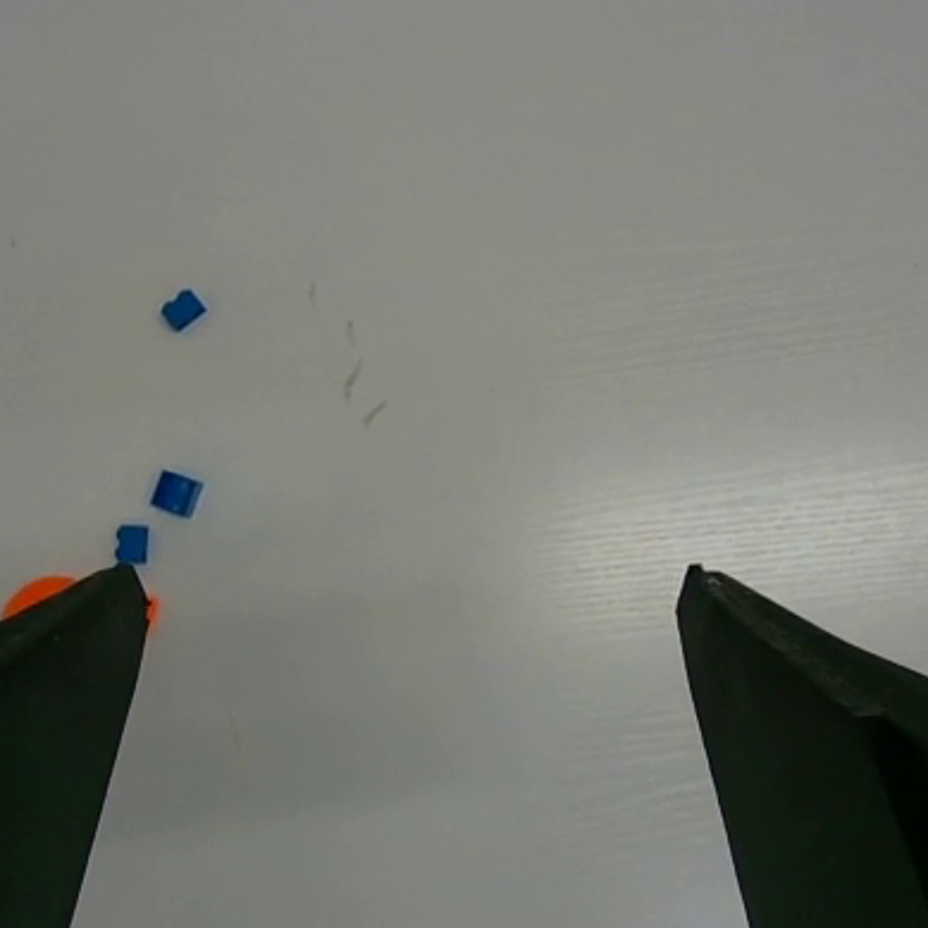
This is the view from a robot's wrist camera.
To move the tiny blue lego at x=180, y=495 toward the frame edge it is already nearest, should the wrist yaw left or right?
right
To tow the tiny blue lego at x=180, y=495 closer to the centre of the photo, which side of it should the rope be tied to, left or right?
right
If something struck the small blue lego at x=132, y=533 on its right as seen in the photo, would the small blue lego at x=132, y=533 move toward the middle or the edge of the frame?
the edge
